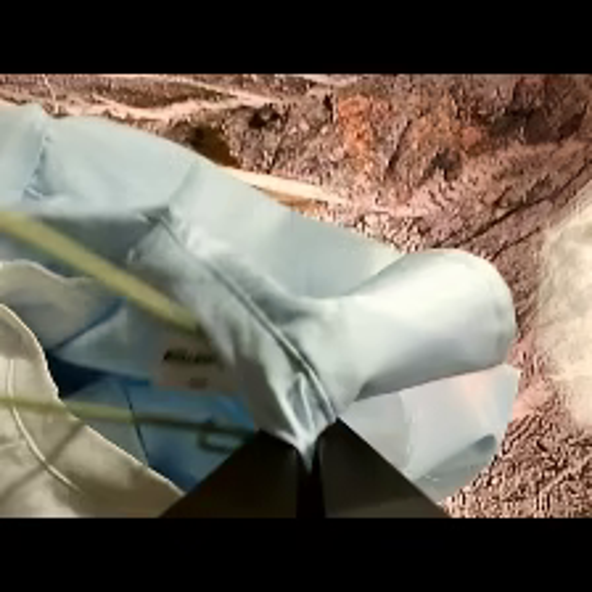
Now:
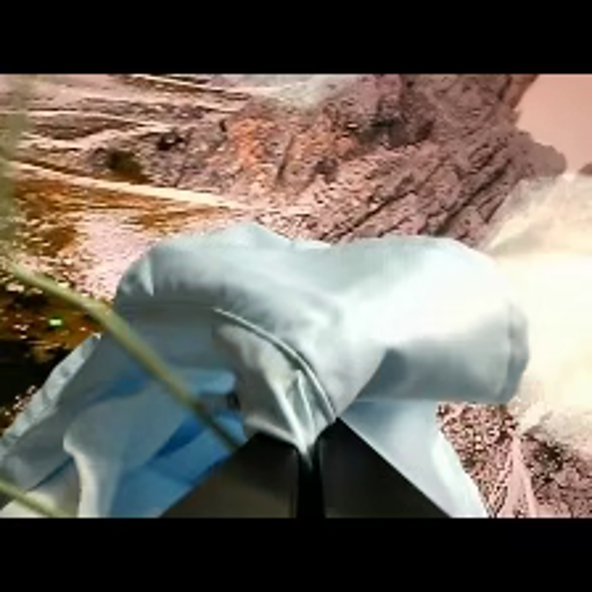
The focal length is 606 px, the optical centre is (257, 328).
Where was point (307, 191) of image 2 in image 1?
[422, 189]
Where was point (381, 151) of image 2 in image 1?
[516, 147]
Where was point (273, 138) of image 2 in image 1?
[386, 122]
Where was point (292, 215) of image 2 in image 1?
[401, 216]
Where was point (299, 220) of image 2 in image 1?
[410, 223]
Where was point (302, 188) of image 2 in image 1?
[416, 185]
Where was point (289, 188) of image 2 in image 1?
[400, 184]
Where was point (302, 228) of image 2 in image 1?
[413, 233]
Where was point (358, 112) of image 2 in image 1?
[490, 96]
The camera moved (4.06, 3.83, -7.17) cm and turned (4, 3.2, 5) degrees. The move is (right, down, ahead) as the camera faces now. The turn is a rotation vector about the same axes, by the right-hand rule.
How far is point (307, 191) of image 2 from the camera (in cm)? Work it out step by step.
Match in image 1: (422, 189)
Lens distortion: small
Without the rotation = (422, 189) rotated by (-4, -3.2, -5) degrees = (374, 222)
Parallax in x = 374 - 307 = 67 px
Pixels from centre = 374 - 257 = 117 px
Depth = (focal length * move right - pixels from centre * move ahead) / parallax = (606 * 4.06 - 117 * (-7.17)) / 67 = (2460.36 - (-838.89)) / 67 = 3299.25 / 67 = 49.2 cm
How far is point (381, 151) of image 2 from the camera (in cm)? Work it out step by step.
Match in image 1: (516, 147)
Lens distortion: small
Without the rotation = (516, 147) rotated by (-4, -3.2, -5) degrees = (458, 176)
Parallax in x = 458 - 381 = 77 px
Pixels from centre = 458 - 257 = 201 px
Depth = (focal length * move right - pixels from centre * move ahead) / parallax = (606 * 4.06 - 201 * (-7.17)) / 77 = (2460.36 - (-1441.17)) / 77 = 3901.53 / 77 = 50.7 cm
